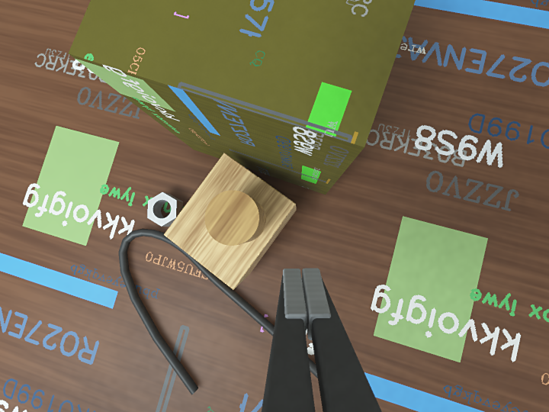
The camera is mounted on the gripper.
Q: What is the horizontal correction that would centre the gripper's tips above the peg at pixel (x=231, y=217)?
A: 4.5cm
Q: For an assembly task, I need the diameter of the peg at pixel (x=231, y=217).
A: 3.0cm
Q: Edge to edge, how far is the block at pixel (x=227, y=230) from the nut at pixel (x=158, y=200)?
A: 1.8cm
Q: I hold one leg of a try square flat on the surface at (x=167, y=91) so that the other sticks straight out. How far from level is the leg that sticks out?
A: 0°
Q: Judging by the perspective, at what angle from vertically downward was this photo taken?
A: 7°
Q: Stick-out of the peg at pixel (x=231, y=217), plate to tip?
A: 3.2cm
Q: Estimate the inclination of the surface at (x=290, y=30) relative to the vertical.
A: 90°
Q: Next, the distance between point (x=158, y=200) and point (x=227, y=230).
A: 11.4cm
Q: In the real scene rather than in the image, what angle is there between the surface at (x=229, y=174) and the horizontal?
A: 0°
